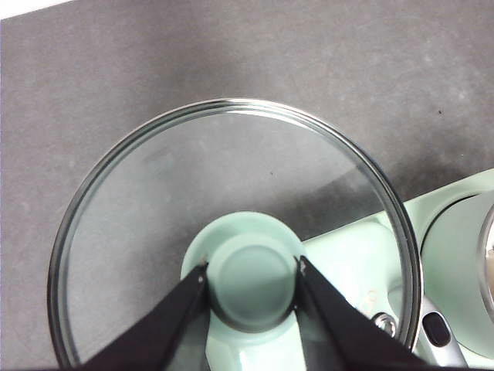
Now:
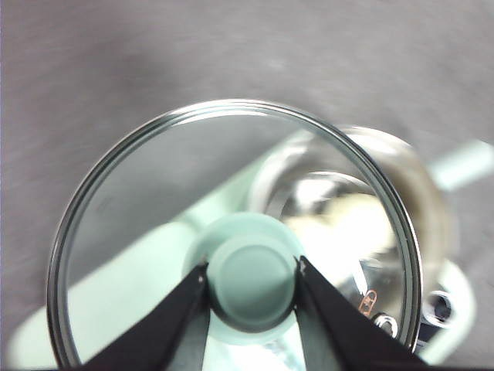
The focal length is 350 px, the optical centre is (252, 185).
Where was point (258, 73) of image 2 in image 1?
[446, 99]
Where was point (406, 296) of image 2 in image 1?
moved
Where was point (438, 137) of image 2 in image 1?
out of view
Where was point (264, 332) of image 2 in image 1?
moved
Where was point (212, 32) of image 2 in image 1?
[410, 51]
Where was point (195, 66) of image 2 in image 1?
[388, 79]
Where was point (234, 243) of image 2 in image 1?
moved
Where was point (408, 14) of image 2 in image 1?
out of view
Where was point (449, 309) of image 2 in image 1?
out of view
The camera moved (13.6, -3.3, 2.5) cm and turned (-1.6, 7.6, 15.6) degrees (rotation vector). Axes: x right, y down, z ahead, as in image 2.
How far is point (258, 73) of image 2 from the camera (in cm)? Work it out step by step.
Match in image 1: (446, 99)
Lens distortion: small
Corrected for the turn = (446, 99) rotated by (1.6, -7.6, -15.6) degrees = (362, 53)
Disparity in x = 362 - 258 = 104 px
Pixels from centre = 362 - 252 = 110 px
Depth = (focal length * move right - pixels from centre * move ahead) / disparity = (350 * 13.6 - 110 * 2.5) / 104 = (4760 - 275) / 104 = 4485 / 104 = 43.1 cm
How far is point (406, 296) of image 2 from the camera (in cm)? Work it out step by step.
Match in image 1: it moved, so can't triangulate
Depth ~ 15.8 cm
